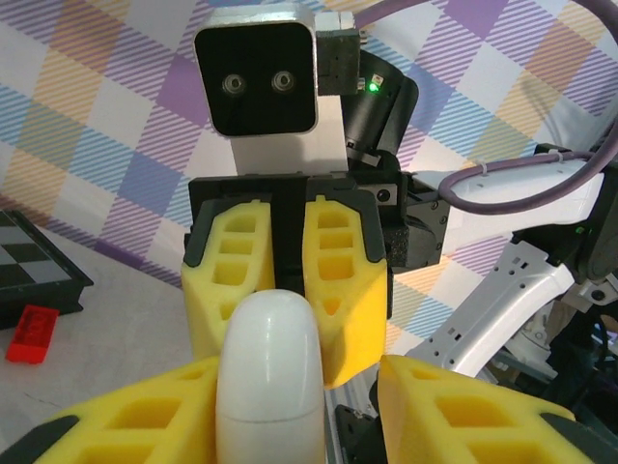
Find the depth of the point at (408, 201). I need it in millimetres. roughly 261 mm
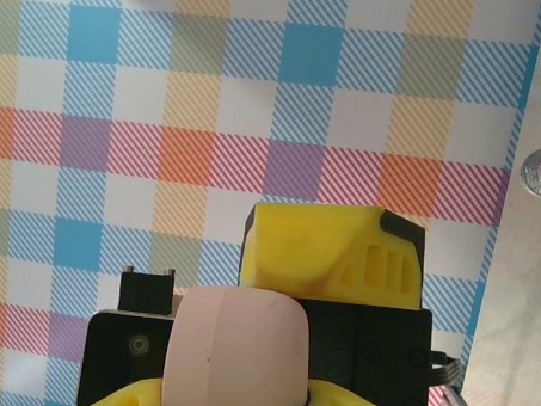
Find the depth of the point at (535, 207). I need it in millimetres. roughly 589 mm
